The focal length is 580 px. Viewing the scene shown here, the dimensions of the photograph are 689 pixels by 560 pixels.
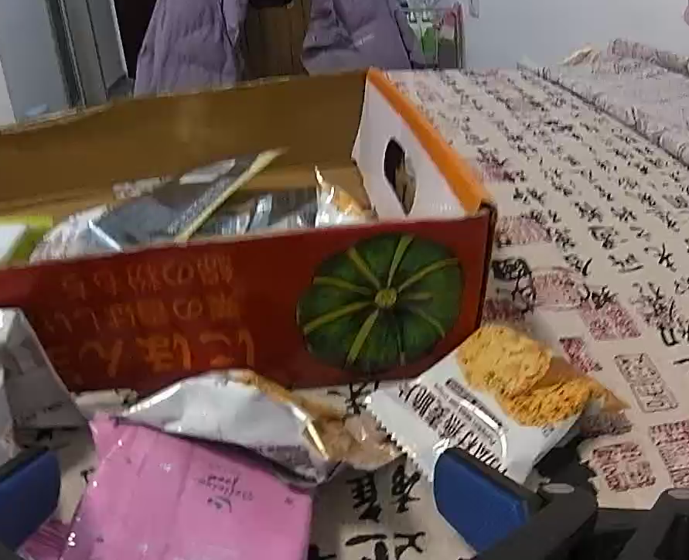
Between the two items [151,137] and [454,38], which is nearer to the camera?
[151,137]

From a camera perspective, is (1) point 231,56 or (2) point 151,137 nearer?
(2) point 151,137

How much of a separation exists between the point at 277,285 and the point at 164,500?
0.079 m

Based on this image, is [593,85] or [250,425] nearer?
[250,425]

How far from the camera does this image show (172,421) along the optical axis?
6.01 inches

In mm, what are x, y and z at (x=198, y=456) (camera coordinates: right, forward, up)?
(-40, 151, -49)

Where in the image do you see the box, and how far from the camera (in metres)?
(171, 323), 0.189 metres

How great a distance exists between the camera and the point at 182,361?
0.657 feet

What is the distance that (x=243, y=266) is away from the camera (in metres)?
0.180

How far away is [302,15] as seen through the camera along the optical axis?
1.124 meters

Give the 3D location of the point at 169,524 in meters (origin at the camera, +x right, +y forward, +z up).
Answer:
(-0.042, 0.128, -0.060)

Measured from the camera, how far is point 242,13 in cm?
107.3

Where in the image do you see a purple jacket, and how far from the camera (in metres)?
(359, 7), 1.102 metres

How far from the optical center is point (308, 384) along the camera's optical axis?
0.214 metres

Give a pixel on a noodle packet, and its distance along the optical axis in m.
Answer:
(503,385), 0.182 m

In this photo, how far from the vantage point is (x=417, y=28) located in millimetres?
1829

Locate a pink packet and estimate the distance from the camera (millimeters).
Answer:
(186, 524), 130 millimeters

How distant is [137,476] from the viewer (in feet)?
0.450

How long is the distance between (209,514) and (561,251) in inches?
9.27

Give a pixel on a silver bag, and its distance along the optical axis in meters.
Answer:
(248, 424), 0.145 meters

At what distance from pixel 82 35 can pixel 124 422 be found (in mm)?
4086

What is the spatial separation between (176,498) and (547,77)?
662 millimetres
